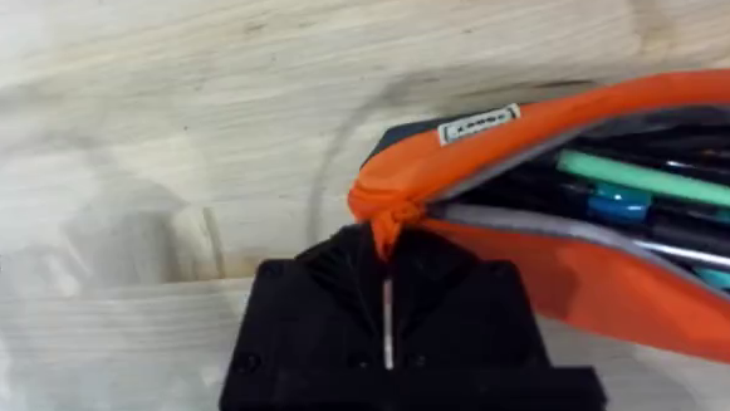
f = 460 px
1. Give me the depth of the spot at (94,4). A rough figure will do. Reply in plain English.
It's roughly 29 cm from the lens.
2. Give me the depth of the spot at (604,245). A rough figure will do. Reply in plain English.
It's roughly 19 cm from the lens.
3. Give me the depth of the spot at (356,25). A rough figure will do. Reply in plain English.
It's roughly 25 cm from the lens.
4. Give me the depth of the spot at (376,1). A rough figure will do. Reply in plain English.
It's roughly 25 cm from the lens.
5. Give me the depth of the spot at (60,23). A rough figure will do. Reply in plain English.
It's roughly 29 cm from the lens.
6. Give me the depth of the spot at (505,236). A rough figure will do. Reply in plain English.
It's roughly 20 cm from the lens.
